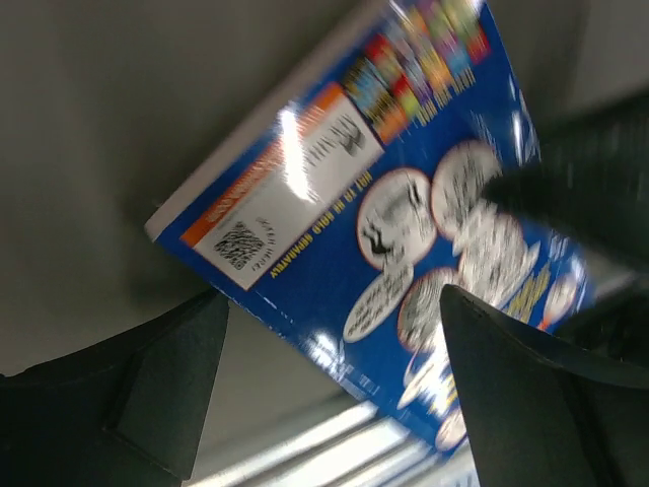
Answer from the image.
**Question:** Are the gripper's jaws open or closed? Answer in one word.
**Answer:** Open

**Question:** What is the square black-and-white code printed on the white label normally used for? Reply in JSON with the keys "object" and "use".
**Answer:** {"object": "QR code", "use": "scanning with a phone or reader to open a link or information"}

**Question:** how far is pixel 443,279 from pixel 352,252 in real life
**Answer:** 0.046m.

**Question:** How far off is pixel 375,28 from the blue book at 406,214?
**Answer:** 0.061m.

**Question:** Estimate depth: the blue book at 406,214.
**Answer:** 0.143m.

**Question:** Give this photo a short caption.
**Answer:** Gripper reaching for a blue book

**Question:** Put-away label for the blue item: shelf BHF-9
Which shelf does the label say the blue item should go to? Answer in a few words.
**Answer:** Shelf BHF-9

